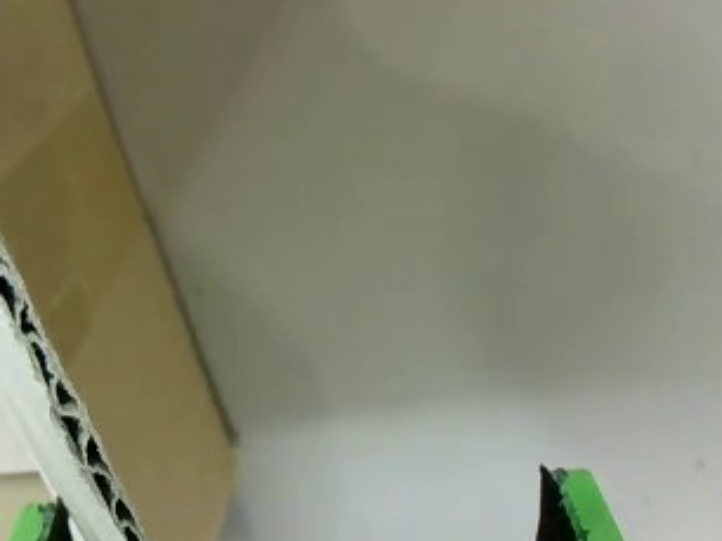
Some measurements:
The real-world distance between the point at (473,459) and the point at (326,518) is approximately 2.7 in.
In this image, the depth of the point at (473,459) is roughly 12.3 in.
From the lens, the point at (477,393) is about 11.6 in away.
Measured from the camera, the closer of the point at (88,277) and the point at (138,213) is the point at (88,277).
The estimated depth of the point at (411,329) from the camera is 11.2 in.
Of the point at (326,518) and the point at (675,239), the camera is closer to the point at (675,239).
Measured point to point, the point at (88,277) and the point at (477,393) are 5.5 in apart.
